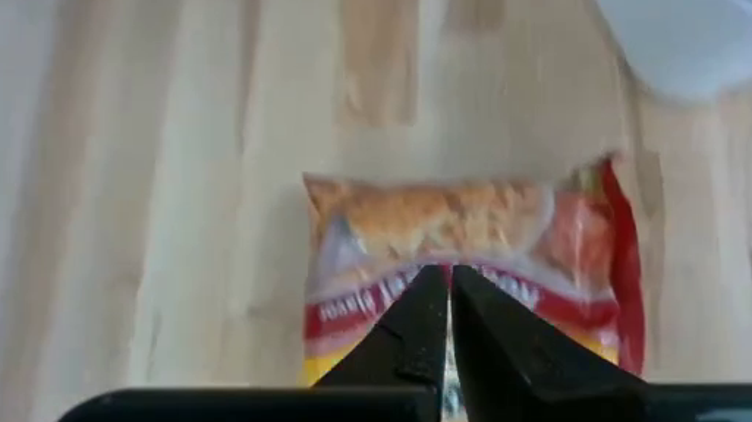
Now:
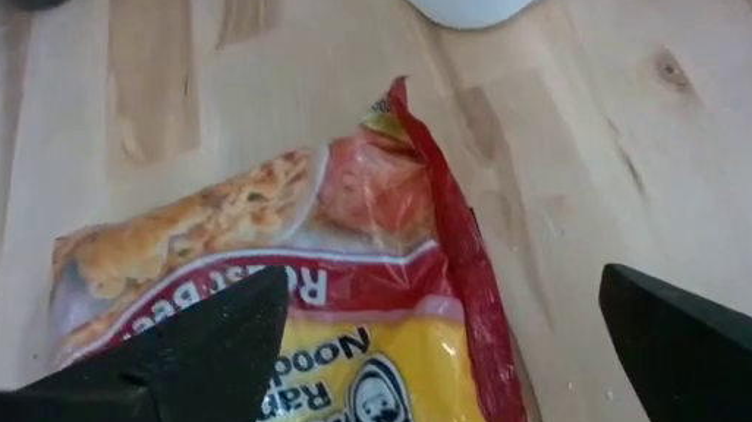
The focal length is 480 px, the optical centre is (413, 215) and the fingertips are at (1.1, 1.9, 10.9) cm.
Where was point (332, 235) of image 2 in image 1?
[548, 267]
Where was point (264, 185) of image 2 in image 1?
[497, 207]
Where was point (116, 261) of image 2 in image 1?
[381, 229]
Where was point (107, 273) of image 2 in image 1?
[373, 235]
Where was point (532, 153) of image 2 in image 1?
[682, 224]
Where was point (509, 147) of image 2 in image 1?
[665, 213]
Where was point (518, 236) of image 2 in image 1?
[652, 285]
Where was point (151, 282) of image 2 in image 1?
[408, 256]
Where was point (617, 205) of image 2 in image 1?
[734, 286]
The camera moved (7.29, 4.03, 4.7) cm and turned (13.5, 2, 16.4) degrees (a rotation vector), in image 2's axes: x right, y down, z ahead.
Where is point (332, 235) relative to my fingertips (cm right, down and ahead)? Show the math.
Match in image 1: (548, 267)
Lens distortion: small
Without the rotation = (548, 267) rotated by (-13.5, -2, -16.4) degrees = (562, 343)
Disparity in x = 562 - 332 = 230 px
Pixels from centre = 562 - 413 = 149 px
Depth = (focal length * move right - pixels from centre * move ahead) / disparity = (480 * 7.29 - 149 * 4.7) / 230 = (3499.2 - 700.3) / 230 = 2798.9 / 230 = 12.2 cm
Right of the camera = (x - centre x) * depth / focal length = (332 - 413) * 12.2 / 480 = -2.1 cm
Down from the camera = (y - centre y) * depth / focal length = (235 - 215) * 12.2 / 480 = 0.5 cm
Offset = (right, down, depth) - fingertips = (-2.1, 0.5, 12.2) - (1.1, 1.9, 10.9) = (-3.2, -1.4, 1.3) cm
Between the fingers? no
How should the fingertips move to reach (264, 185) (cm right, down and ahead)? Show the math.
Match in image 1: (497, 207)
Lens distortion: small
Without the rotation = (497, 207) rotated by (-13.5, -2, -16.4) degrees = (492, 298)
Disparity in x = 492 - 264 = 228 px
Pixels from centre = 492 - 413 = 79 px
Depth = (focal length * move right - pixels from centre * move ahead) / disparity = (480 * 7.29 - 79 * 4.7) / 228 = (3499.2 - 371.3) / 228 = 3127.9 / 228 = 13.7 cm
Right of the camera = (x - centre x) * depth / focal length = (264 - 413) * 13.7 / 480 = -4.3 cm
Down from the camera = (y - centre y) * depth / focal length = (185 - 215) * 13.7 / 480 = -0.9 cm
Offset = (right, down, depth) - fingertips = (-4.3, -0.9, 13.7) - (1.1, 1.9, 10.9) = (-5.4, -2.8, 2.8) cm
Between the fingers? no
